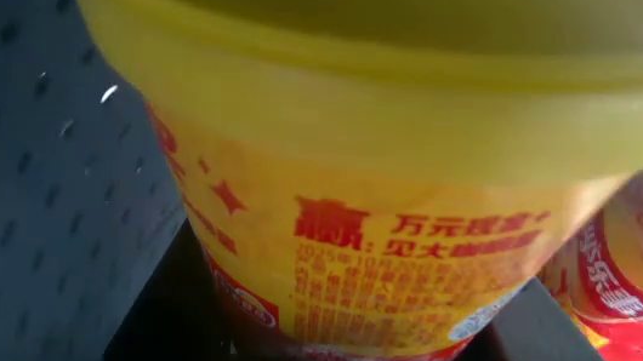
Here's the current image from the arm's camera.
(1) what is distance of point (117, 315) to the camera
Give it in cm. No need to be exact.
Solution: 25 cm
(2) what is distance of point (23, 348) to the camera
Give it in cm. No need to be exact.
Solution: 19 cm
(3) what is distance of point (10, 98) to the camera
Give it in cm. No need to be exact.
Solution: 14 cm
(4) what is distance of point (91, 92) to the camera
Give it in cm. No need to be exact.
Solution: 17 cm
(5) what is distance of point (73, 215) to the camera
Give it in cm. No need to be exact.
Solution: 19 cm
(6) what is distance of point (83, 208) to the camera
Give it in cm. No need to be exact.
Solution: 19 cm
